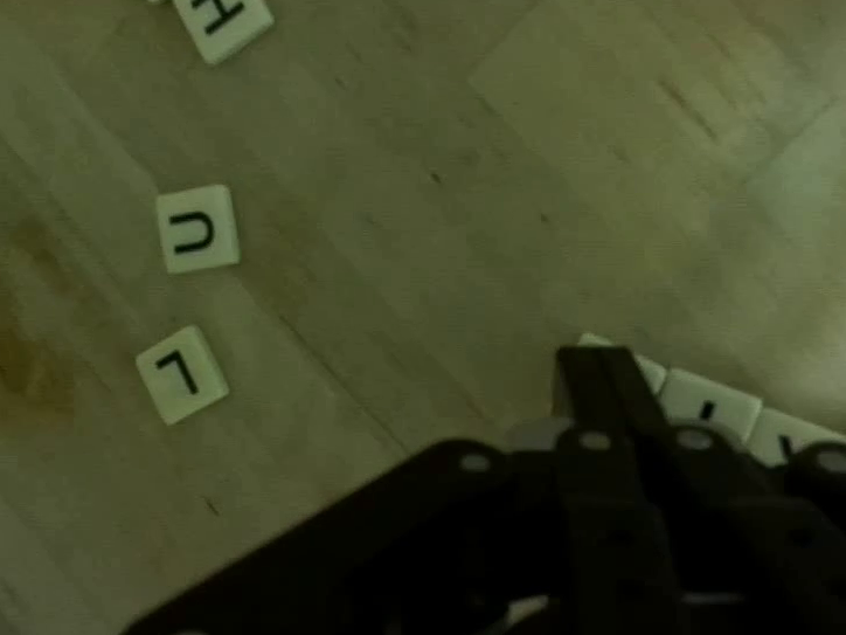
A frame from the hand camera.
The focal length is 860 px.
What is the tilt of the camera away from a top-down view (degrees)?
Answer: 19
